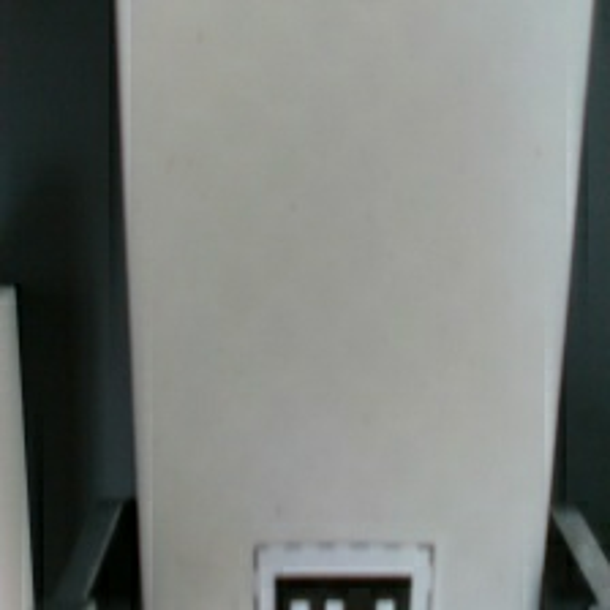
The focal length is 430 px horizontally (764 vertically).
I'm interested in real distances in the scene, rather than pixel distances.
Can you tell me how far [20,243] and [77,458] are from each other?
0.059 m

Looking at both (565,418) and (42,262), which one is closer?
(42,262)

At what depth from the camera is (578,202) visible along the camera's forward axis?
20.2 cm

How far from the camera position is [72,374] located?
194 mm

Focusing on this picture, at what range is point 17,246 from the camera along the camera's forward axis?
187mm

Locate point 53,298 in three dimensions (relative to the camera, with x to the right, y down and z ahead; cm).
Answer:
(-11.3, -0.1, 19.0)

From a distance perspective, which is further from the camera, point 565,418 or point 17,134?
point 565,418

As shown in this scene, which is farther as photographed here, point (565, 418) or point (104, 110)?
point (565, 418)

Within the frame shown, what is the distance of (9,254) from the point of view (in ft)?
0.613

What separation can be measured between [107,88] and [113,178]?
2.1 cm

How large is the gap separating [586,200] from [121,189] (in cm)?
21.2

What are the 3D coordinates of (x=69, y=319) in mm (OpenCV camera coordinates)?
(-106, 5, 192)

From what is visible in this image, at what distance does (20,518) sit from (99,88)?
11.4 centimetres

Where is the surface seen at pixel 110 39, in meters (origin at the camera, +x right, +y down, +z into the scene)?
(-0.083, -0.061, 0.181)

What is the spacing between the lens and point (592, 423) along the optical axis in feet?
0.703

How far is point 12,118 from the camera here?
0.595 ft

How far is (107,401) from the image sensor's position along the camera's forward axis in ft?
0.644

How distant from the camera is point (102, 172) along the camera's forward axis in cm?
18.6

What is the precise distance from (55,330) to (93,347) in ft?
0.055

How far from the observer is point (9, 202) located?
0.185 metres
